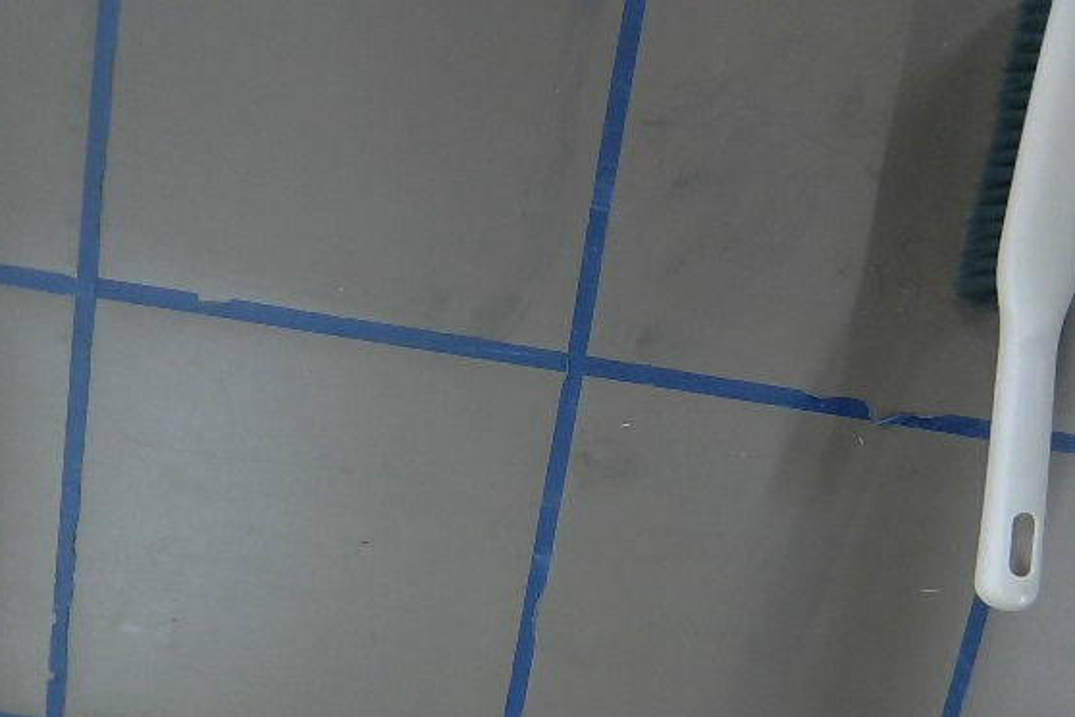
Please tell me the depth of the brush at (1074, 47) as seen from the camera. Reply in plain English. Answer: Measured from the camera, the brush at (1074, 47) is 377 mm away.
